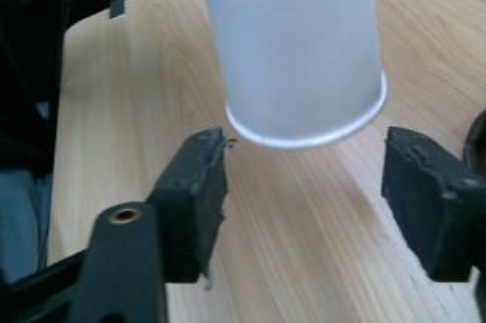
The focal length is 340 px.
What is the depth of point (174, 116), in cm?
29.1
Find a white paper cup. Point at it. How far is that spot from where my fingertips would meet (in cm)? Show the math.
Where the fingertips would meet: pixel (304, 155), depth: about 11.2 cm
White paper cup: pixel (291, 3), depth: about 10.8 cm
Forward = object depth - fingertip depth = 10.8 - 11.2 = -0.4 cm
Right of the fingertips: about -0.4 cm
Down from the fingertips: about -4.8 cm
Total distance = sqrt(forward^2 + right^2 + down^2) = sqrt((-0.4)^2 + (-0.4)^2 + (-4.8)^2) = 4.8 cm
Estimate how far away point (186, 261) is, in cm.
7.5
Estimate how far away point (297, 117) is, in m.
0.13
